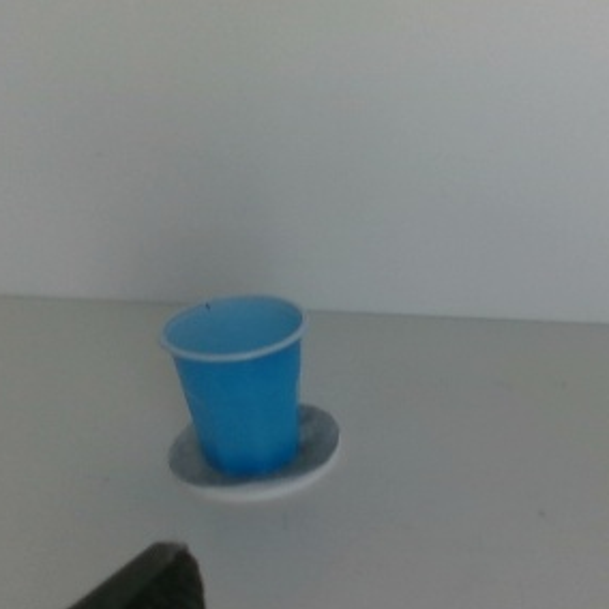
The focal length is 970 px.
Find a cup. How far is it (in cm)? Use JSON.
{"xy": [230, 337], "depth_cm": 48.9}
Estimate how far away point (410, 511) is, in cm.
47.3
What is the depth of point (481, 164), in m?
0.611
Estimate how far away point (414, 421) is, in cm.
54.7
